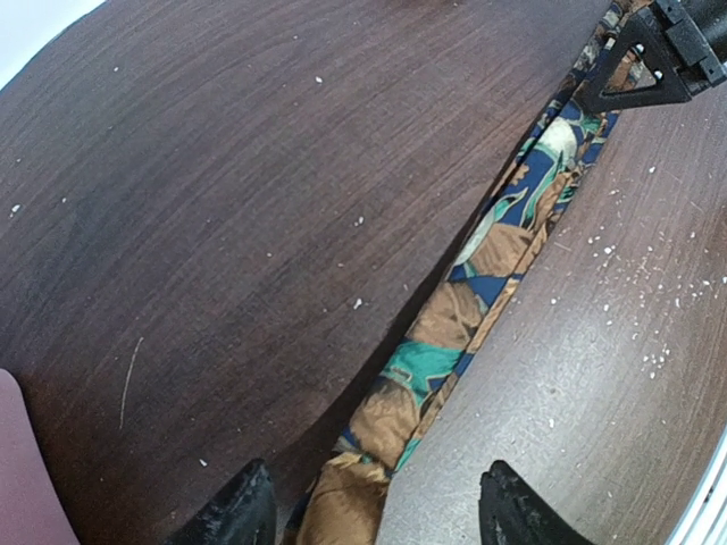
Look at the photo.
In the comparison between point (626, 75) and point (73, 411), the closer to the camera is point (73, 411).
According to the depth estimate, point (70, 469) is 16.4cm from the camera.
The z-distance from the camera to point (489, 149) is 23.6cm.
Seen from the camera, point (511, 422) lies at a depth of 19.5cm.
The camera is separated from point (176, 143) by 22.0cm.
